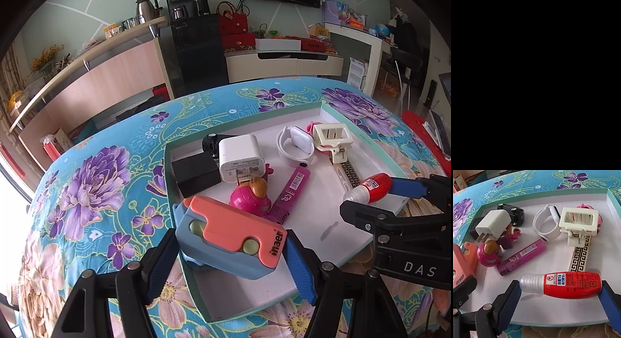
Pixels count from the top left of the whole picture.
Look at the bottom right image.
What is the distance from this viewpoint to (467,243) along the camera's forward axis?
0.206 metres

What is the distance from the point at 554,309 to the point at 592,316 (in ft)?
0.158

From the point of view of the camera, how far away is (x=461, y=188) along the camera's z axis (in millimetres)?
1165

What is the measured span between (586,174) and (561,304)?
0.339 m

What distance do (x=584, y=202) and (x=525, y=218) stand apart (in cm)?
12.5

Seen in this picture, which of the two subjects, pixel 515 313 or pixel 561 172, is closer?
pixel 515 313

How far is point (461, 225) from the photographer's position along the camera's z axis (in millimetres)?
299

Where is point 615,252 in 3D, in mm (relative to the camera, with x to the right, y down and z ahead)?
(116, -2, 159)

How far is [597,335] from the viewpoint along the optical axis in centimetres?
11.3

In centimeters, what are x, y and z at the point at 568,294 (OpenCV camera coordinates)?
(2.6, 3.5, 10.1)

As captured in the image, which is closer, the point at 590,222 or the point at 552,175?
the point at 590,222

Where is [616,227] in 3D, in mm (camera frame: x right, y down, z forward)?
(137, -46, 180)

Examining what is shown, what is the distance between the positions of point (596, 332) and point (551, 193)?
0.825 ft

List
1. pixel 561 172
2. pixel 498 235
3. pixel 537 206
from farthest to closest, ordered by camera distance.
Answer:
pixel 561 172
pixel 537 206
pixel 498 235

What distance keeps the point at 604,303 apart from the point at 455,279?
16.4 centimetres

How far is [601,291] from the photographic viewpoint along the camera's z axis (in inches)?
3.81

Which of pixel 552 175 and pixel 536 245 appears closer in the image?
pixel 536 245

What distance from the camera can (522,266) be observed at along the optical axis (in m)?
0.186

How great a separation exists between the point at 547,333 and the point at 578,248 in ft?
0.389

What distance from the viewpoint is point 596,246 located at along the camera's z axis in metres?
0.172

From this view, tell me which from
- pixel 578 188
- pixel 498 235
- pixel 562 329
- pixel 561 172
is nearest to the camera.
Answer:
pixel 562 329

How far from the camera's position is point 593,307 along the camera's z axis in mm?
131

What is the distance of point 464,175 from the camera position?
1.298 m
